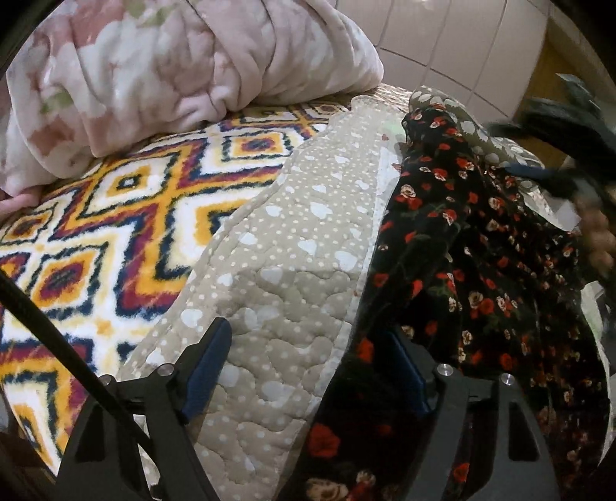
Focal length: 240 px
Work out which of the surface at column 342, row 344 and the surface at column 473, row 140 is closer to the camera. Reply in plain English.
The surface at column 342, row 344 is the nearer one.
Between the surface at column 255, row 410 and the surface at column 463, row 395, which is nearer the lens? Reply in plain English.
the surface at column 463, row 395
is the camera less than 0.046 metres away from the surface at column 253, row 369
No.
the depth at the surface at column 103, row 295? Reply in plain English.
About 0.110 metres from the camera.
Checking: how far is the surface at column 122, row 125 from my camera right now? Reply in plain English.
Maybe 0.166 metres.
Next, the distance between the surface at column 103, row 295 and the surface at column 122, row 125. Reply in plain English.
About 0.188 metres, straight-line.
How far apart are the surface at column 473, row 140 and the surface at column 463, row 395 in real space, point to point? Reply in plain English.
I'd say 0.533 metres.
